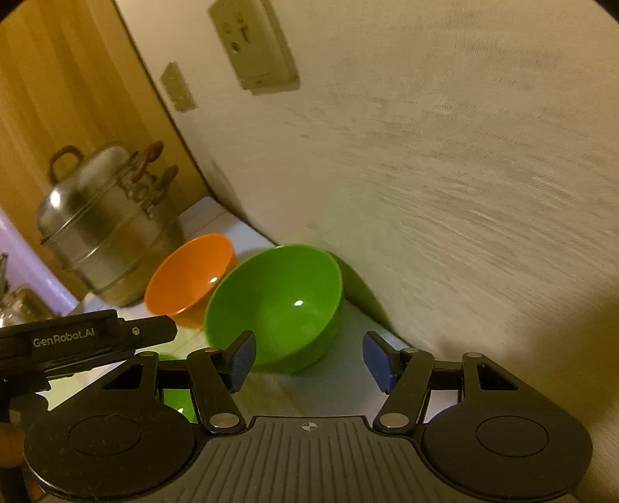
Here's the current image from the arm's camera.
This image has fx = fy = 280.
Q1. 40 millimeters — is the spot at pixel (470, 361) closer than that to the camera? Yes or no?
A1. No.

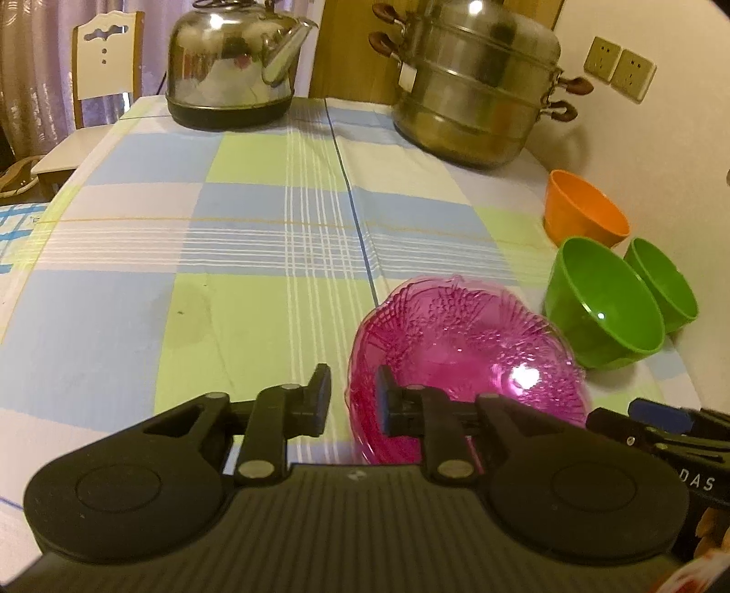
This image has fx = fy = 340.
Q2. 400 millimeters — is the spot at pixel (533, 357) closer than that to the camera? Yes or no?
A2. Yes.

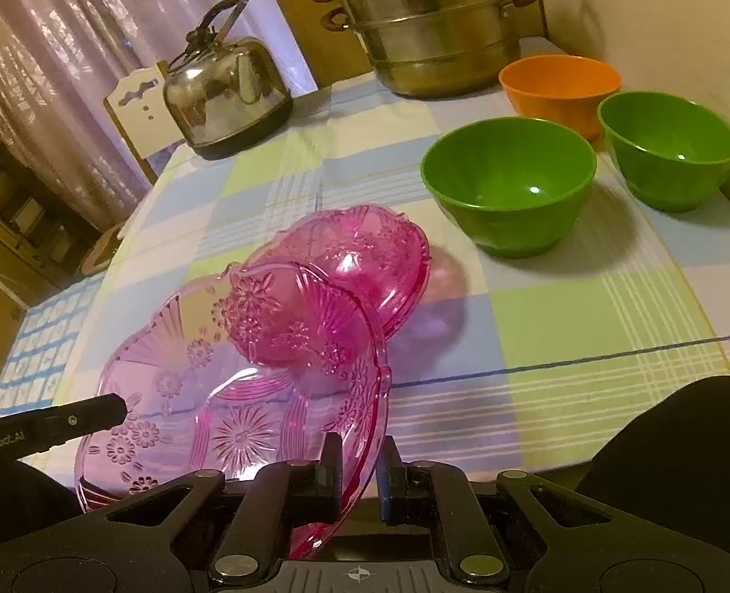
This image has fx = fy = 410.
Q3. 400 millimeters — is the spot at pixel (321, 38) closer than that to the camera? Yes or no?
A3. No.

